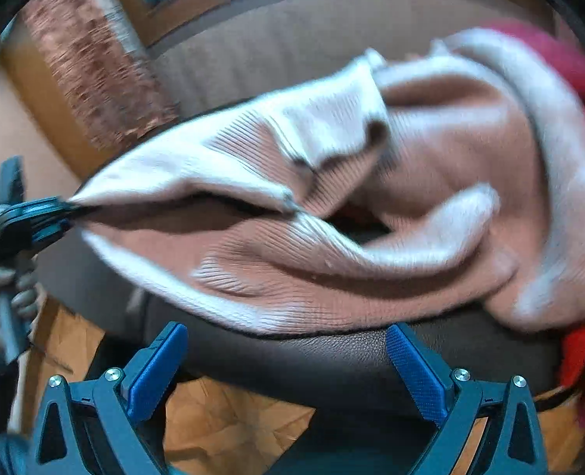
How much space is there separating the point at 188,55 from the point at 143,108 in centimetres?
24.6

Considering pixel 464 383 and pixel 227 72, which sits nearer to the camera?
pixel 464 383

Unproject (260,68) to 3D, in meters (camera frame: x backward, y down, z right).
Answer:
(-0.616, -0.536, -0.097)

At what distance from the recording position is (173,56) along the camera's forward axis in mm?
589

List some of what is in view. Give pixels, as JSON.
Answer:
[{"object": "dark leather seat", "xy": [324, 356]}, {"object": "red garment", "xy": [574, 352]}]

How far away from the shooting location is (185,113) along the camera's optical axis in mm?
786

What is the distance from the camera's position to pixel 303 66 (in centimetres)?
58.4

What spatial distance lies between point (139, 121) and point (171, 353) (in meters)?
0.935

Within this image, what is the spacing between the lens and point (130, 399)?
5.0cm

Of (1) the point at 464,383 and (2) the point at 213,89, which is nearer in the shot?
(1) the point at 464,383

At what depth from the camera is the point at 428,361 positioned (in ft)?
0.226

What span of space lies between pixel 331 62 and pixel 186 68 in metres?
0.506

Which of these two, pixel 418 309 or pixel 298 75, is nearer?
pixel 418 309

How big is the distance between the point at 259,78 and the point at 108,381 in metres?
0.823

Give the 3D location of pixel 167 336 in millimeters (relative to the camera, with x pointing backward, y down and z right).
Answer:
(-87, 43, -55)

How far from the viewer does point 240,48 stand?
56.1 centimetres

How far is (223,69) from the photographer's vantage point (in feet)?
2.074

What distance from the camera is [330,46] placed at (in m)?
0.508
